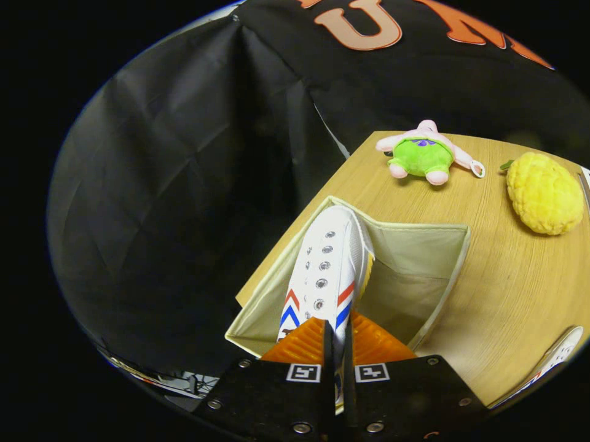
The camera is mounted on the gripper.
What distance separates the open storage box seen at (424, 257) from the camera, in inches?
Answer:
The depth is 8.7 in.
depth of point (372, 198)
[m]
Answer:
Point (372, 198) sits about 0.494 m away.
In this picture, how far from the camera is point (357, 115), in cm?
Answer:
It's roughly 85.0 cm from the lens.
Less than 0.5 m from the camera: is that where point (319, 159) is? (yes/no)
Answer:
no
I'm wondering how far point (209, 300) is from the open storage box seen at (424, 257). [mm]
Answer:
Just about 975 mm.
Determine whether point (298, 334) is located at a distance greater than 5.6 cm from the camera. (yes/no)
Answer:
yes
